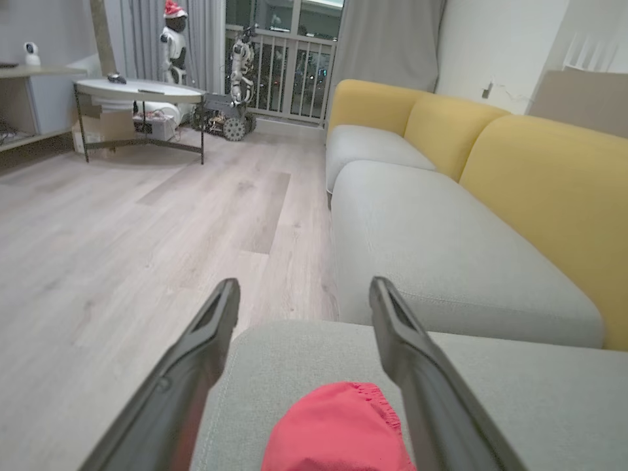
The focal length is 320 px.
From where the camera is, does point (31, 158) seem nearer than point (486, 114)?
No

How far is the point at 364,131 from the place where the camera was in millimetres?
2347

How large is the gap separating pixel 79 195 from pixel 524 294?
6.166 ft

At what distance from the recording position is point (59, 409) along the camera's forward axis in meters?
0.682

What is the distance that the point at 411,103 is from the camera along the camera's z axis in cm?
257.3

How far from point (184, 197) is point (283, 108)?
2326mm

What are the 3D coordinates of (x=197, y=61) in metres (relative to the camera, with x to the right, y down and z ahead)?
(-1.179, -1.756, 3.248)

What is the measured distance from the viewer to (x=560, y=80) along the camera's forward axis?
1.439 metres

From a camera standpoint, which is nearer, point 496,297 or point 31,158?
point 496,297

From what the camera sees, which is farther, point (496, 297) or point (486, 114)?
point (486, 114)

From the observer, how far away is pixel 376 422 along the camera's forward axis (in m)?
0.302

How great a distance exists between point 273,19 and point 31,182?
280.5cm

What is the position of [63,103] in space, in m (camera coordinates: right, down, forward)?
(-1.516, -0.798, 1.892)

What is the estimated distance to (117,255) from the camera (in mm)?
1205

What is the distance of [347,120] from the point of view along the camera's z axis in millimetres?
2702

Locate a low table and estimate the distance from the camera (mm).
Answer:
[139, 91], 1919 mm

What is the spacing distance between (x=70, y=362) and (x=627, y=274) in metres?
1.319

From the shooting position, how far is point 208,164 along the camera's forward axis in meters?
2.303
